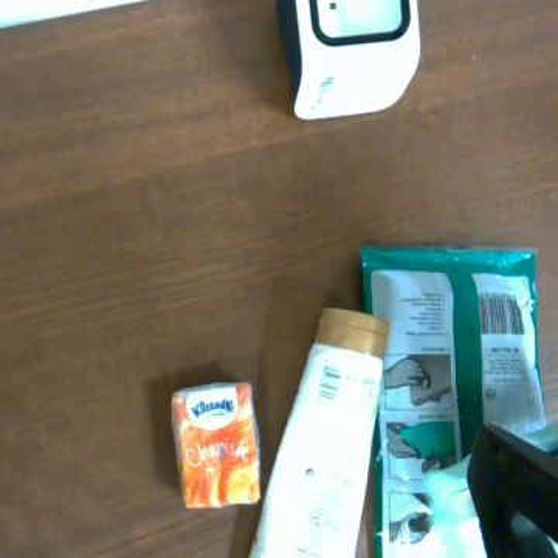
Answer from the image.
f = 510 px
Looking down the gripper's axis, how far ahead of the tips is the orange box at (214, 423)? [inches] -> The orange box at (214, 423): 7.4 in.
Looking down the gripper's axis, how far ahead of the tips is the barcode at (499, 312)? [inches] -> The barcode at (499, 312): 10.1 in.
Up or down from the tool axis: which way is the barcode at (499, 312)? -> The gripper should go down.
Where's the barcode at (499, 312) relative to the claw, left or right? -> Right, I think.
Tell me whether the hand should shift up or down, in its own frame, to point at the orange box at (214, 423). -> The gripper should go down.
